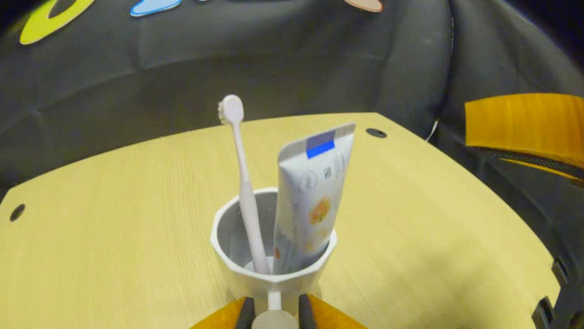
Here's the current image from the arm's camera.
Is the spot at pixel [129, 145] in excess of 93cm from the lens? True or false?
false
